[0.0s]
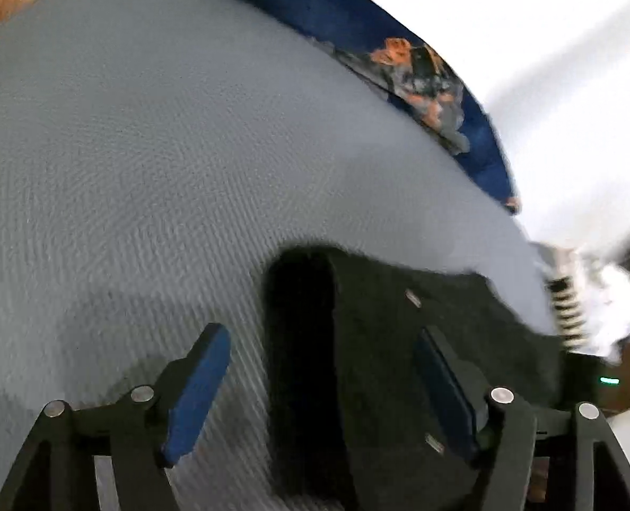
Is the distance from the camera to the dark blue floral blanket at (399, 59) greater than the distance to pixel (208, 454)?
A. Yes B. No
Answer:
A
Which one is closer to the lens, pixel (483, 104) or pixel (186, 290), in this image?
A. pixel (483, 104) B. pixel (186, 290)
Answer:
B
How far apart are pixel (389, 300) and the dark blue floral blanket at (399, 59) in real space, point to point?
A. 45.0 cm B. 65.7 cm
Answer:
A
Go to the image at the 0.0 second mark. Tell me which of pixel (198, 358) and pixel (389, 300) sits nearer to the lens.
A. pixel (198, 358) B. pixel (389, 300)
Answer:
A
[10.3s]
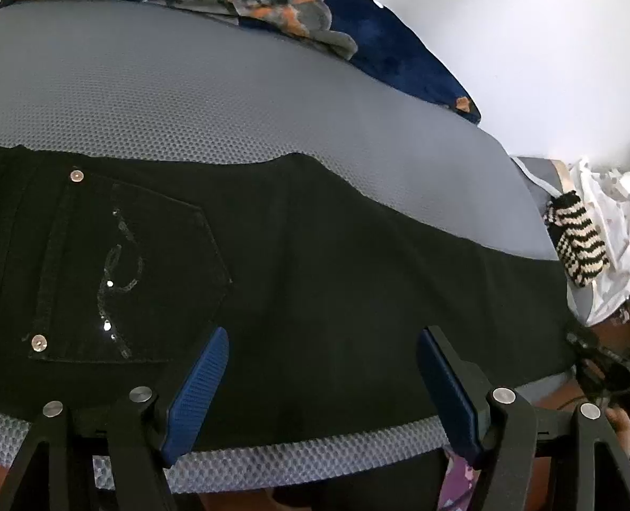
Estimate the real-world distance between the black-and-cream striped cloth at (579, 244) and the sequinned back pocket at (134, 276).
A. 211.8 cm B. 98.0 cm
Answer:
B
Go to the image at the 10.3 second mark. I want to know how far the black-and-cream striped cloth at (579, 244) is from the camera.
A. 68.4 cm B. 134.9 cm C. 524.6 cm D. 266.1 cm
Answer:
A
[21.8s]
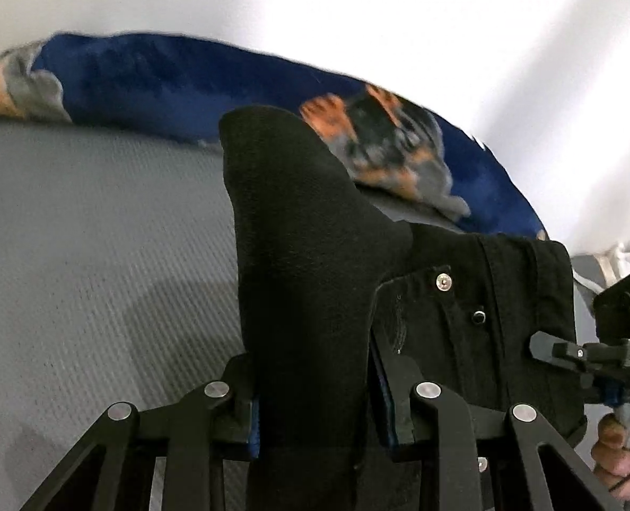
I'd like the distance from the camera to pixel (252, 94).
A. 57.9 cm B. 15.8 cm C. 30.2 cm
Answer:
C
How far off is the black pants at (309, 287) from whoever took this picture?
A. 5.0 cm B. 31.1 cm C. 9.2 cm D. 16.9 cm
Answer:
C
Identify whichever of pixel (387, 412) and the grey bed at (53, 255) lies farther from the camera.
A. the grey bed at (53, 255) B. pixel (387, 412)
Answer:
A
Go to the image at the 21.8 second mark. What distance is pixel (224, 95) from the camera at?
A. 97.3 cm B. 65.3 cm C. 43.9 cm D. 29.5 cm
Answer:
D
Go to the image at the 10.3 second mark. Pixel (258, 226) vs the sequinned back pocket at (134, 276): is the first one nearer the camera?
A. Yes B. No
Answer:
B
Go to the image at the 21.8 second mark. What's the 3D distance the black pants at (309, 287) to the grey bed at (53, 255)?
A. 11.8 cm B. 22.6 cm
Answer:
B
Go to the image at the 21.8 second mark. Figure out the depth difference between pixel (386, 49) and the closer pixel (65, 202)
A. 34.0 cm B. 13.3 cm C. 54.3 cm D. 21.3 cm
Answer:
B
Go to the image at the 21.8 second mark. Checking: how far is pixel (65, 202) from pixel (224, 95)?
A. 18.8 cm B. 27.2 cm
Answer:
A
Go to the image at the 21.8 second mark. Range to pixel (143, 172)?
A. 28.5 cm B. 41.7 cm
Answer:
A
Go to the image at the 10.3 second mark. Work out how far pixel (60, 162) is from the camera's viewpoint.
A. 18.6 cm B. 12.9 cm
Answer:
A
